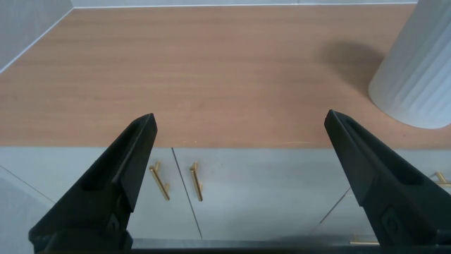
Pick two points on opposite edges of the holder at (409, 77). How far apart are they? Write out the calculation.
Actual size: about 18.7 cm
Opposite edges: (409, 17), (409, 124)
Size in the image = 124 - 17 = 107 px
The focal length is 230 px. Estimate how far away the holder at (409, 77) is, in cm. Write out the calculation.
Depth = focal length * actual size / size in the image = 230 * 18.7 / 107 = 40.2 cm
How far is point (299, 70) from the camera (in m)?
0.548
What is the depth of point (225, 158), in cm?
45.2
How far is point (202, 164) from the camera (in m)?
0.476
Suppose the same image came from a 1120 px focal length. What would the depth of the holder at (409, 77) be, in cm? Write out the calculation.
Depth = focal length * actual size / size in the image = 1120 * 18.7 / 107 = 195.7 cm
